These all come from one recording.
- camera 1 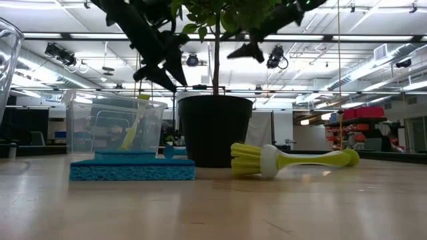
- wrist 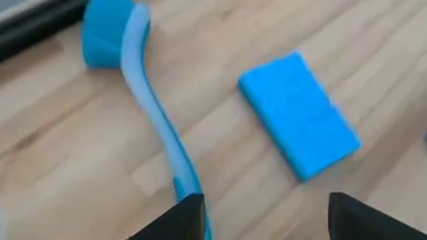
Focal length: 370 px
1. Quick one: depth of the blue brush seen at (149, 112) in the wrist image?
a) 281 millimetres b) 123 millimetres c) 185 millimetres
a
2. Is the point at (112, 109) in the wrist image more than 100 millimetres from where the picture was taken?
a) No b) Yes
b
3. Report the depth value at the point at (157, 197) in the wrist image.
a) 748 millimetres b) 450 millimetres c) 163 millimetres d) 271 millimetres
d
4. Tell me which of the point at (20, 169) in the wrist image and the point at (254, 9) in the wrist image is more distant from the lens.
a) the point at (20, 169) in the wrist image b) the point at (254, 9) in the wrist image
b
